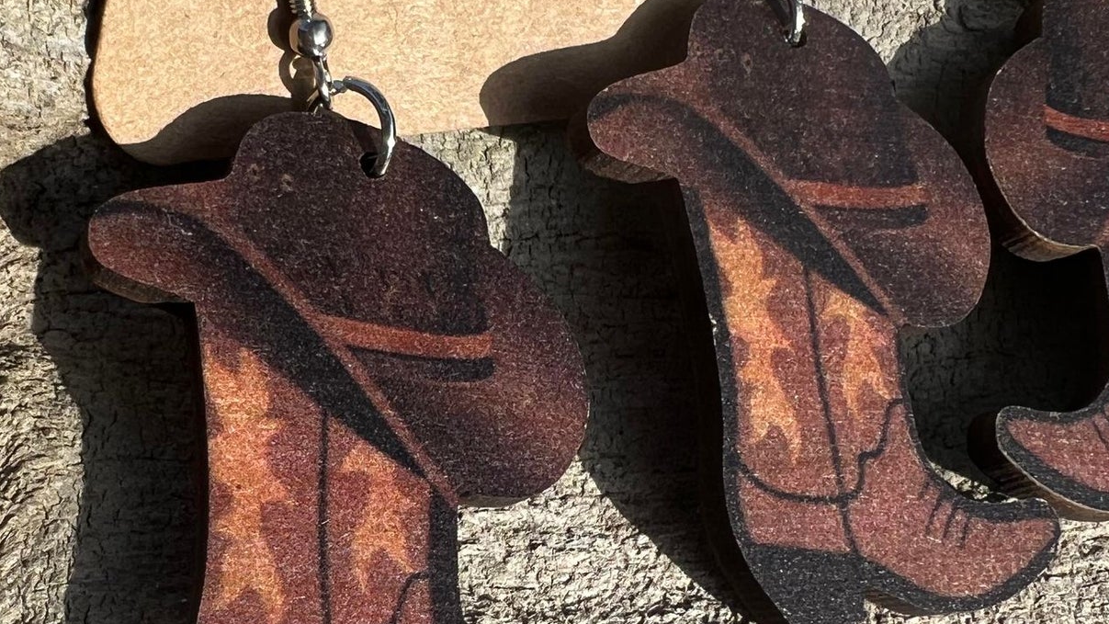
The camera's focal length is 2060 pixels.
Give me the range from the camera to the hat brim @ [393, 386].
[A] 7.1 centimeters [B] 2.6 centimeters [C] 11.7 centimeters [D] 4.3 centimeters
Answer:
C
What's the range from the camera to the wooden earring @ [358, 465]?
[A] 44.4 centimeters [B] 28.3 centimeters [C] 18.1 centimeters [D] 11.6 centimeters
Answer:
D
Depth estimate for the silver earring hook @ [307, 14], please.
[A] 19.3 centimeters [B] 31.2 centimeters [C] 11.9 centimeters [D] 7.4 centimeters
Answer:
C
Give me the range from the camera to pixel [480, 153].
[A] 8.0 centimeters [B] 13.0 centimeters
Answer:
B
Can you estimate how far the hat brim @ [393, 386] is from the silver earring hook @ [307, 14]?
Answer:
2.2 centimeters.
please estimate depth for pixel [833, 163]
[A] 7.2 centimeters [B] 12.7 centimeters
Answer:
B
I need to know: is pixel [310, 421] over 18 centimeters from the camera?
[A] Yes [B] No
Answer:
B
Depth to pixel [1062, 102], please.
[A] 13.3 centimeters [B] 6.2 centimeters
Answer:
A
